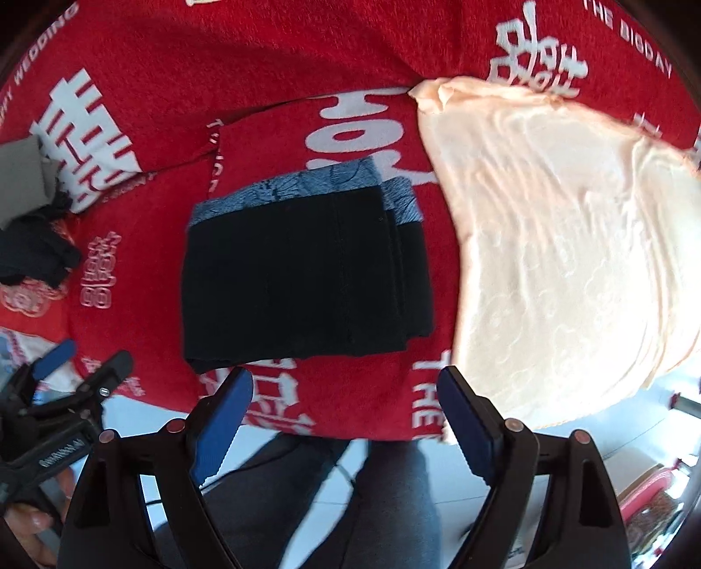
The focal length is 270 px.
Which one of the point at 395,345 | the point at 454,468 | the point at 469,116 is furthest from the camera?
the point at 454,468

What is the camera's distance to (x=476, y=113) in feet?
0.993

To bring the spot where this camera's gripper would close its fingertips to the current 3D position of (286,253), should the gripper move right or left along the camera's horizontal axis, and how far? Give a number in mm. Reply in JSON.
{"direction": "left", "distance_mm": 58}

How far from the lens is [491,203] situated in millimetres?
282

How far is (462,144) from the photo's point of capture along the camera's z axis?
301 millimetres

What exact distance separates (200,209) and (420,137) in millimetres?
313

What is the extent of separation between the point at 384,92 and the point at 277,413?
524 mm

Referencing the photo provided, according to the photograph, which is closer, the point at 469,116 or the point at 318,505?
the point at 469,116

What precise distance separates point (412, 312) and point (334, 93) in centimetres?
36.6

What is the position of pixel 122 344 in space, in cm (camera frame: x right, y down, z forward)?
(-44.8, 9.4, 40.5)

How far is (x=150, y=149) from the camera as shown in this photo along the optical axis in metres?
0.378

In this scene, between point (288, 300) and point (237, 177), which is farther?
point (237, 177)

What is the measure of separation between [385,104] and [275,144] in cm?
18.7

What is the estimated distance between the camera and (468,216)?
28.5 centimetres

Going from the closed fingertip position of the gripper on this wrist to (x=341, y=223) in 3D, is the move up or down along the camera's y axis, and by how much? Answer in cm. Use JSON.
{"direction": "up", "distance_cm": 10.8}

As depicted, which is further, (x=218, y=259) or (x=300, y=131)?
(x=300, y=131)

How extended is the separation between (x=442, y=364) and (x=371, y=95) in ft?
1.355

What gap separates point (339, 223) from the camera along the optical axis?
0.837 feet

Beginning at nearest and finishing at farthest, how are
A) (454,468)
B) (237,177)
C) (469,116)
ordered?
1. (469,116)
2. (237,177)
3. (454,468)

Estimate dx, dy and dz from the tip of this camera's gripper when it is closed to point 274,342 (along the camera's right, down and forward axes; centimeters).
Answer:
(-6.8, 0.7, 12.8)

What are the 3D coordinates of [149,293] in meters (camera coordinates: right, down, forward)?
(-0.351, -0.008, 0.397)

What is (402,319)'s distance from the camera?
0.238 m

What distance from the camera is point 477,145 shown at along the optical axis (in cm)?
29.6

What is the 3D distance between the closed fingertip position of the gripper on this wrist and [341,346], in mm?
111

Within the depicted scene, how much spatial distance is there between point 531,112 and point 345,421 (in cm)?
56.0

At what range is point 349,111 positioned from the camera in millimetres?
351

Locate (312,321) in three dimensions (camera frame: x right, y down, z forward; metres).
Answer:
(-0.029, 0.022, 0.250)
